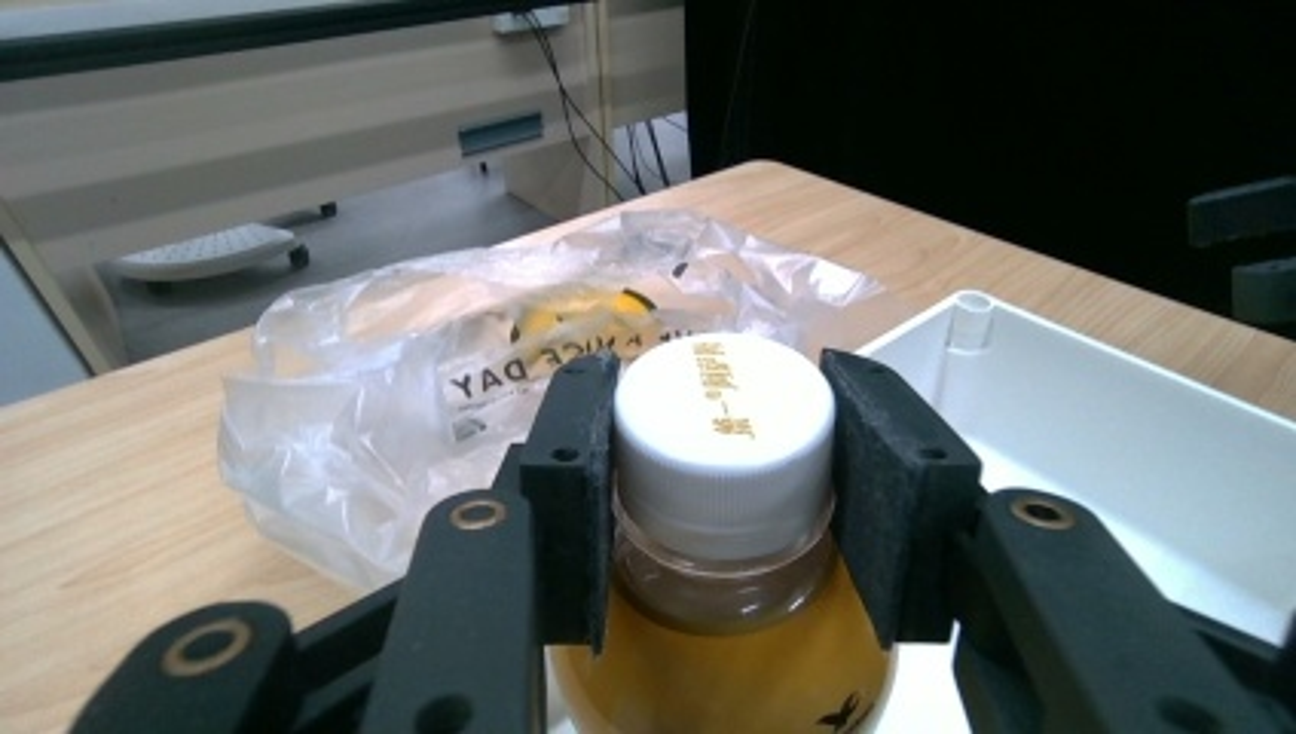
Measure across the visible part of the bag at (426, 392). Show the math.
Physical size ≈ 28.1 cm
Edge pixels: (236, 489), (741, 233)
Apparent size = √((741 − 236)² + (489 − 233)²) = 566 px
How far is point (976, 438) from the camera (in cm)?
35.0
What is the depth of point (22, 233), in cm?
110.1
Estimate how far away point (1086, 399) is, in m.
0.302
